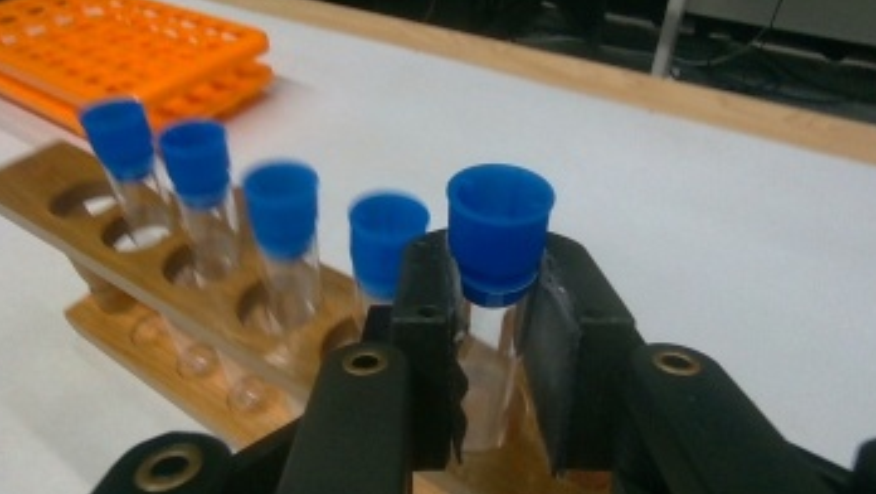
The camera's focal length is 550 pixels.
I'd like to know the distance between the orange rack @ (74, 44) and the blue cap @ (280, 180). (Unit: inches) 14.2
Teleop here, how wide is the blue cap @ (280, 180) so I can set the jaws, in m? 0.014
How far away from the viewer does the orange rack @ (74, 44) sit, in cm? 38.1
